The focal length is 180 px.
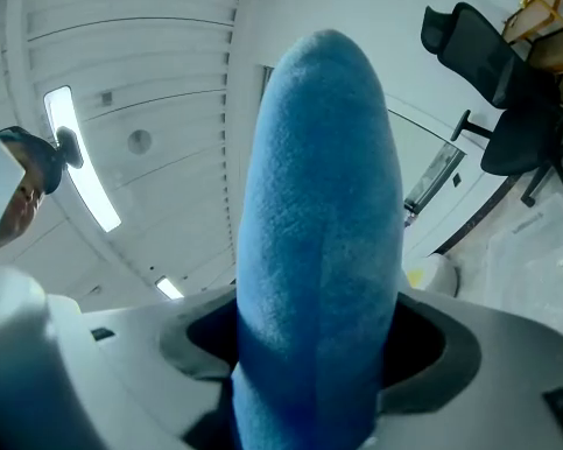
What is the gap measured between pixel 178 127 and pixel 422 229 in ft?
8.623

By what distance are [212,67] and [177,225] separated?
206.3cm

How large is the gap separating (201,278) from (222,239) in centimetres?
99.8

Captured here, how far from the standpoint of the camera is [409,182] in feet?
4.218

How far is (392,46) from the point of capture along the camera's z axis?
2.142 feet

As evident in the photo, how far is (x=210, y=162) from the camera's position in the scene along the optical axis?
2260 mm

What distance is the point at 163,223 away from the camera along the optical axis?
2.210 m

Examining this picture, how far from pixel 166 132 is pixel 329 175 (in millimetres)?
2105

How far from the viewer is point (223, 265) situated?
426.6 centimetres

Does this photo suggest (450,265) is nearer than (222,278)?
Yes

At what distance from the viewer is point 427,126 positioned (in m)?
0.831

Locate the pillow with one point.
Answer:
(314, 253)

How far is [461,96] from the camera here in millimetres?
568

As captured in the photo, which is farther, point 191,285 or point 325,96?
point 191,285

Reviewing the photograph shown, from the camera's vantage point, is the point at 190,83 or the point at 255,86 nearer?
the point at 190,83

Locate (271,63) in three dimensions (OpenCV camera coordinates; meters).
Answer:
(-0.160, -1.511, 1.279)

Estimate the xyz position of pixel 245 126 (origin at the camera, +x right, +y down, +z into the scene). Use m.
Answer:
(-0.469, -1.170, 1.937)

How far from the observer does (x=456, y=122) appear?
68.4cm
